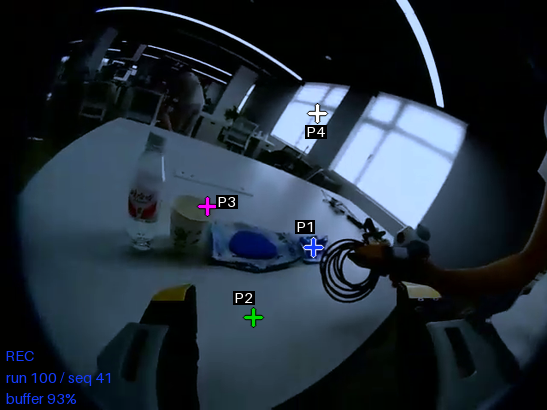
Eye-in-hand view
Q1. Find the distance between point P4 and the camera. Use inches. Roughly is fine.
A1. About 133 inches.

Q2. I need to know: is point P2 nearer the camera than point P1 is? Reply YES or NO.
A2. YES

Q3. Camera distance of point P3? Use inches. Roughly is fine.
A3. 11 inches from the camera.

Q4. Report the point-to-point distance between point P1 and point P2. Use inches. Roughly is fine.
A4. About 11 inches, straight-line.

